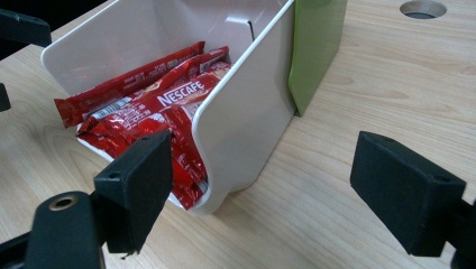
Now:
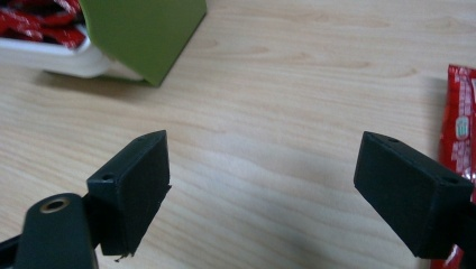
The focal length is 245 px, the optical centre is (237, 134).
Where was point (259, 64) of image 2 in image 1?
[399, 110]
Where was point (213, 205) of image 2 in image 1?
[362, 239]
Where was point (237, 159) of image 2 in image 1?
hidden
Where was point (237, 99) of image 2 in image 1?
hidden
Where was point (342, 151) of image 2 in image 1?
out of view
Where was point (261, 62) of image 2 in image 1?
[400, 108]
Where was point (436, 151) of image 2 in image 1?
out of view
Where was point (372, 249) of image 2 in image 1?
out of view
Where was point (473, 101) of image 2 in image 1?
out of view
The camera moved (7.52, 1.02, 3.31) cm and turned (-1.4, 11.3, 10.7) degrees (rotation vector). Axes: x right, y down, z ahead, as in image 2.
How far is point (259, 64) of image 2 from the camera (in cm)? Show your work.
Same point in image 1: (399, 110)
Lens distortion: small
Corrected for the turn = (399, 110) rotated by (1.4, -11.3, -10.7) degrees = (331, 84)
Parallax in x = 331 − 259 = 72 px
Pixels from centre = 331 − 237 = 94 px
Depth = (focal length × move right − pixels from centre × move ahead) / parallax = (245 × 7.52 − 94 × 3.31) / 72 = (1842.4 − 311.14) / 72 = 1531.26 / 72 = 21.3 cm
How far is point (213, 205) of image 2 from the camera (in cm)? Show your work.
Same point in image 1: (362, 239)
Lens distortion: small
Corrected for the turn = (362, 239) rotated by (1.4, -11.3, -10.7) degrees = (320, 205)
Parallax in x = 320 − 213 = 107 px
Pixels from centre = 320 − 237 = 83 px
Depth = (focal length × move right − pixels from centre × move ahead) / parallax = (245 × 7.52 − 83 × 3.31) / 107 = (1842.4 − 274.73) / 107 = 1567.67 / 107 = 14.7 cm
